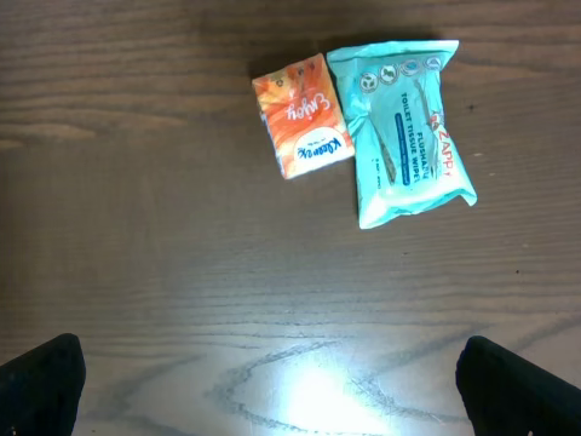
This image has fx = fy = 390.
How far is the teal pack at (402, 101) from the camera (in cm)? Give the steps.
Physical span ≈ 11.9 cm
Opposite edges: (391, 41), (424, 211)
Span in the image = √((424 − 391)² + (211 − 41)²) = 173 px
Distance = focal length × physical span ÷ span in the image = 390 × 11.9 ÷ 173 = 26.8 cm
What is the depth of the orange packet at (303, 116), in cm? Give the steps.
Physical span ≈ 7.4 cm
Opposite edges: (285, 67), (321, 166)
Span in the image = √((321 − 285)² + (166 − 67)²) = 105 px
Distance = focal length × physical span ÷ span in the image = 390 × 7.4 ÷ 105 = 27.5 cm
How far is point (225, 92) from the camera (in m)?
0.305
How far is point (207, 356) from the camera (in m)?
0.311
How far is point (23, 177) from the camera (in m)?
0.316
